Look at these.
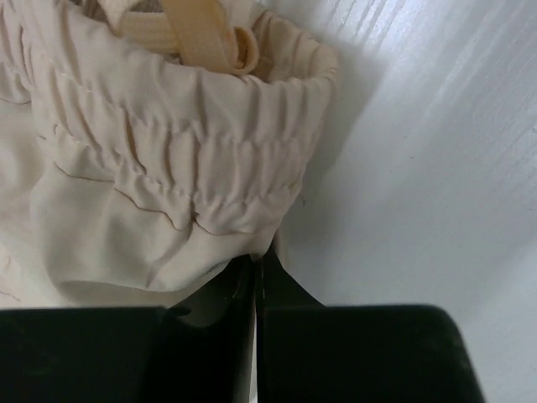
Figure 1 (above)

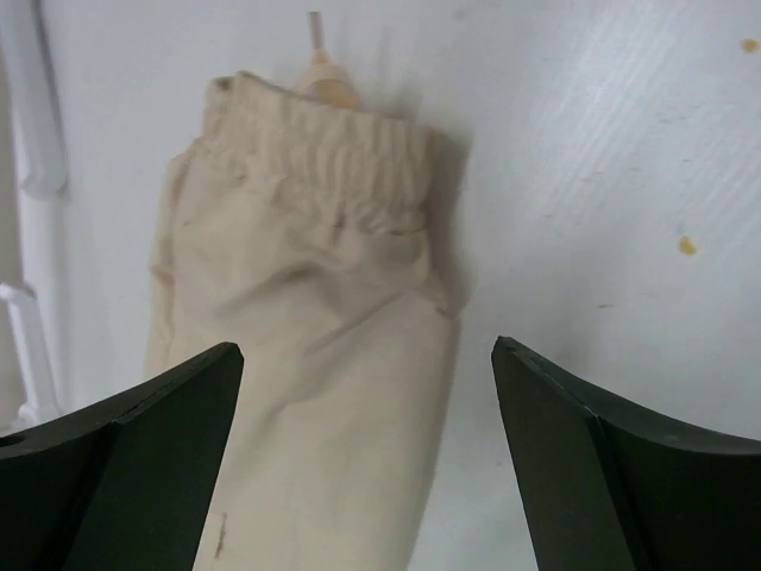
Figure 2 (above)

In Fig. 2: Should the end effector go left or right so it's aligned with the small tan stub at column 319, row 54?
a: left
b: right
a
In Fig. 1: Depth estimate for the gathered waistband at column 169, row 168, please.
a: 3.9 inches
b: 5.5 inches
a
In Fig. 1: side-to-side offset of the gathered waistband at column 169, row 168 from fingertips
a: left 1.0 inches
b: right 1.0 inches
a
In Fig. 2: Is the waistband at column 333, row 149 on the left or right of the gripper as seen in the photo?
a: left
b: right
a
